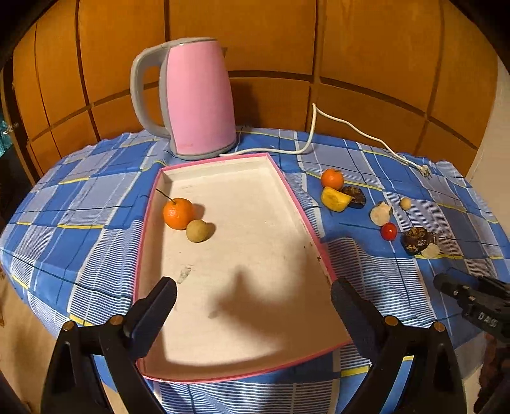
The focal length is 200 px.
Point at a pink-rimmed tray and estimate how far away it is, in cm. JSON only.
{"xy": [311, 233], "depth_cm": 20.6}
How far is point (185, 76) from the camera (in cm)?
24.5
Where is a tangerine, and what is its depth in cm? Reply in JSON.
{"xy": [178, 213], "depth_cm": 22.2}
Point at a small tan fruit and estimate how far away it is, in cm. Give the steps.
Location: (196, 230)
Edges: (186, 231), (209, 231)
Span in pixels = 209 − 186 = 23 px
Actual span ≈ 2.7 cm
Depth = focal length × actual span / span in pixels = 200 × 2.7 / 23 = 23.5 cm
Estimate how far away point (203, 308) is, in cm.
17.3
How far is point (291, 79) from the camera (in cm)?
39.1
